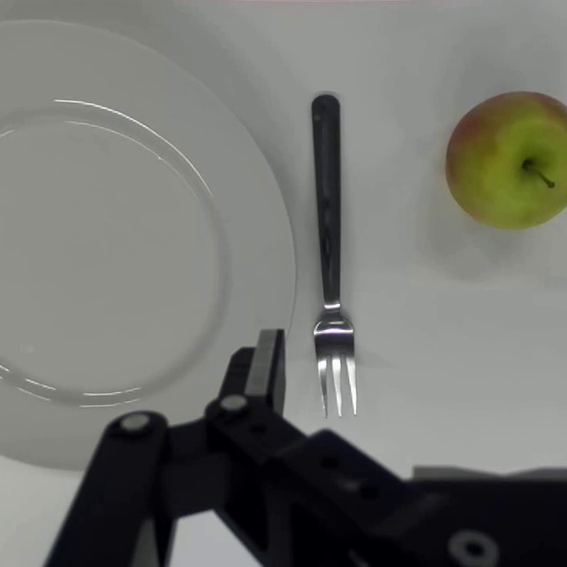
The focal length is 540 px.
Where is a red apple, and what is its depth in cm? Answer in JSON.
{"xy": [500, 178], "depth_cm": 25.5}
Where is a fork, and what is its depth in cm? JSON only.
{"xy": [331, 251], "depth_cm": 31.9}
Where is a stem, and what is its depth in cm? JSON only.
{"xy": [531, 168], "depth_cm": 25.5}
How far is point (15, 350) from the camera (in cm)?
32.7
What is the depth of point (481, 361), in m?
0.342
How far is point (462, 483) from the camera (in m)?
0.087
